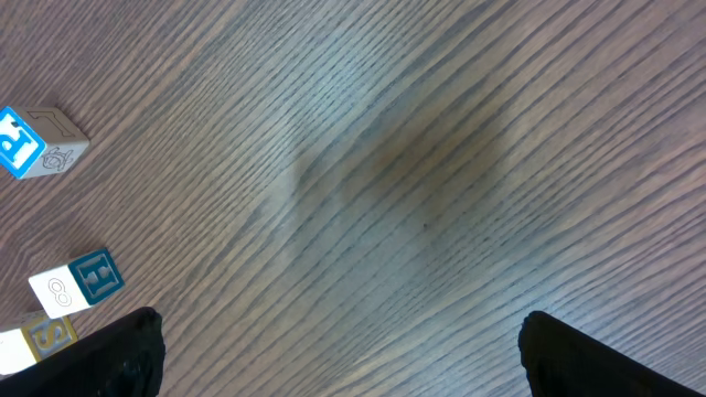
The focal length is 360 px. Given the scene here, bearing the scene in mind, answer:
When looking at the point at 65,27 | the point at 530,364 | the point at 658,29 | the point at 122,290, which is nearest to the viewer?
the point at 530,364

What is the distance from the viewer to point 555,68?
0.616 feet

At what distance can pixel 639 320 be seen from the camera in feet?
0.69

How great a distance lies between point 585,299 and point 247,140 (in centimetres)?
22.4

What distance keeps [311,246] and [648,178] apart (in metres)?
0.19

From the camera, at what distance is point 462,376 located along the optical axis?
233mm

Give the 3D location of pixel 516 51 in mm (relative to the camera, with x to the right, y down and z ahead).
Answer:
(89, -77, 188)

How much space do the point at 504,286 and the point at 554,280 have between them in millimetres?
29

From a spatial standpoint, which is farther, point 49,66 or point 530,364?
point 49,66

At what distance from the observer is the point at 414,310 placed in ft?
0.74

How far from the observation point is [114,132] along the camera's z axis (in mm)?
225

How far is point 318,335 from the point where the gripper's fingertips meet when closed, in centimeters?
15.7

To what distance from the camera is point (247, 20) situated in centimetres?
20.1

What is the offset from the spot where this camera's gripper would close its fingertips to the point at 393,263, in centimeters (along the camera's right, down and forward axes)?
(2.7, 0.6, 12.7)

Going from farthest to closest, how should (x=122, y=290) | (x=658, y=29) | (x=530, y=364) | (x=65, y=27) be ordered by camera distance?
1. (x=122, y=290)
2. (x=65, y=27)
3. (x=658, y=29)
4. (x=530, y=364)

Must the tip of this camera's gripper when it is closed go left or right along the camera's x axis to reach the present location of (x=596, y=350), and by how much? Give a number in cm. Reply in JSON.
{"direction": "right", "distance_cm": 5.0}

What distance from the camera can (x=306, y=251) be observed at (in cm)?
22.7

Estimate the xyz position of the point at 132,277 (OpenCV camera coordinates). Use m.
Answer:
(-0.150, 0.056, 0.246)

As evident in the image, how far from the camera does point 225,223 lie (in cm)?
22.9

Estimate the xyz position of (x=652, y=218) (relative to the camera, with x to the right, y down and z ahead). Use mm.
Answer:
(169, 12, 198)

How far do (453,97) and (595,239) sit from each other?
4.56 inches

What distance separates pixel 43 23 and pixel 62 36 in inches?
0.52

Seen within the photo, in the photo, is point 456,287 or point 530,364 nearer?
point 530,364

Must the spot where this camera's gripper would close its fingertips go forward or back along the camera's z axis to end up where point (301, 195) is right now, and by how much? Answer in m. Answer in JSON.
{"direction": "forward", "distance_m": 0.125}

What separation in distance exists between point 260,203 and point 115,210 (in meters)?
0.10

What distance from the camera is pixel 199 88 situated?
21.3 cm

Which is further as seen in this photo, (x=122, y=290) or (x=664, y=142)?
(x=122, y=290)
